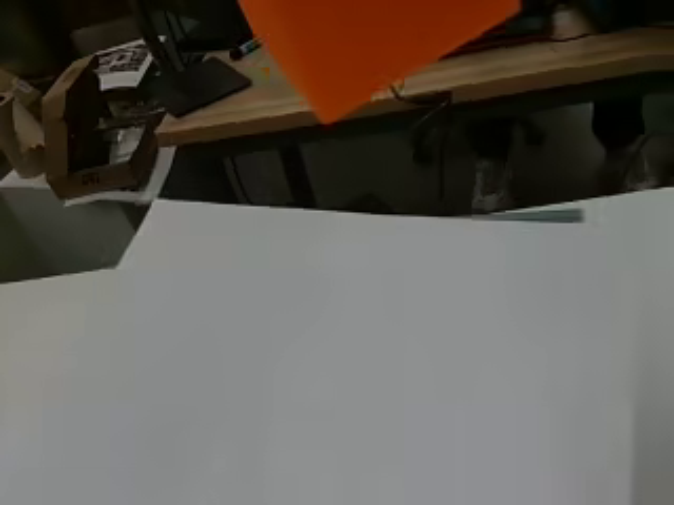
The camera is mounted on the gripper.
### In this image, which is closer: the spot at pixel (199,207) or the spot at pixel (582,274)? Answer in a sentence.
The spot at pixel (582,274) is nearer.

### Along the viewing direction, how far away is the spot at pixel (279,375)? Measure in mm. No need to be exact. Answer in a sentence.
It's 286 mm away.

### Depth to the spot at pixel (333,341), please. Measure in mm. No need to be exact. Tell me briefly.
293 mm, roughly.

